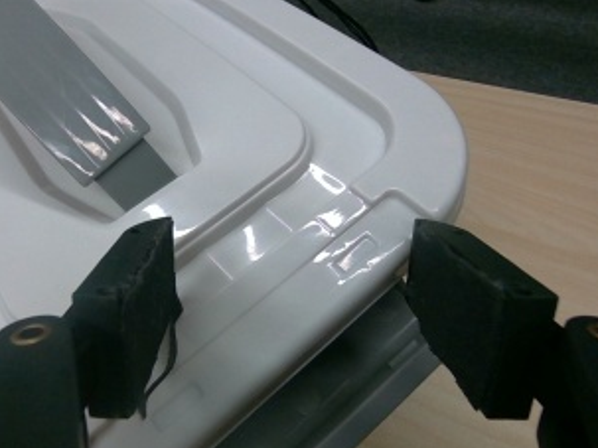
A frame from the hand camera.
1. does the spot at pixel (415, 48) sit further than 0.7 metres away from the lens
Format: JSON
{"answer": true}
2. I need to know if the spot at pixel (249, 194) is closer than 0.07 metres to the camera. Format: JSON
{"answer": false}
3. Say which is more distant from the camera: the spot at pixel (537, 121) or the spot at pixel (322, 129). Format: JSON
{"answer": "spot at pixel (537, 121)"}
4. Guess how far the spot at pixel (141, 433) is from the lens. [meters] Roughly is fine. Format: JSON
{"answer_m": 0.08}
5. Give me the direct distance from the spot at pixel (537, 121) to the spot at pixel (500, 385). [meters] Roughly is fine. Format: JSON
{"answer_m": 0.28}
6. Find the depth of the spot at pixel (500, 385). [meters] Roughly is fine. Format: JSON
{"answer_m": 0.07}
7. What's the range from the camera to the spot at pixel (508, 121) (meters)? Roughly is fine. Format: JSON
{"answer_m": 0.30}
